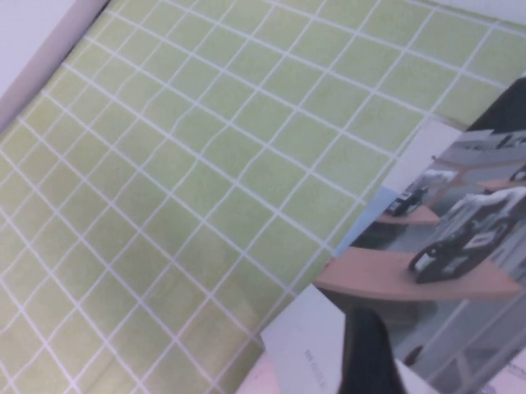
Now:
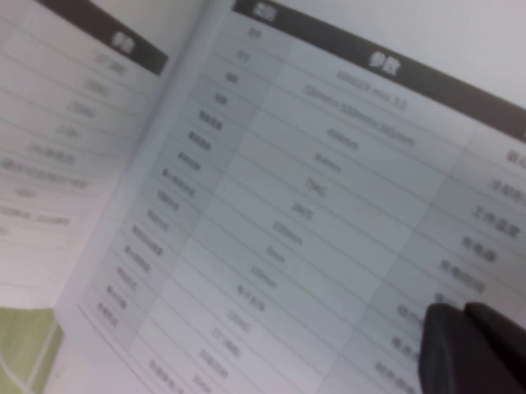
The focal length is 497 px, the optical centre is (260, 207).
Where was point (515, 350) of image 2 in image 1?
on the gripper
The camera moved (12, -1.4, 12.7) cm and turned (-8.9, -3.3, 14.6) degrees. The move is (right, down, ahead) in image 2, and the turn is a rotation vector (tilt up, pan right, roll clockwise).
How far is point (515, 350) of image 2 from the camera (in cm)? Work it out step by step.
In image 1: it moves with the camera, so can't triangulate
Depth by eye: about 9.3 cm
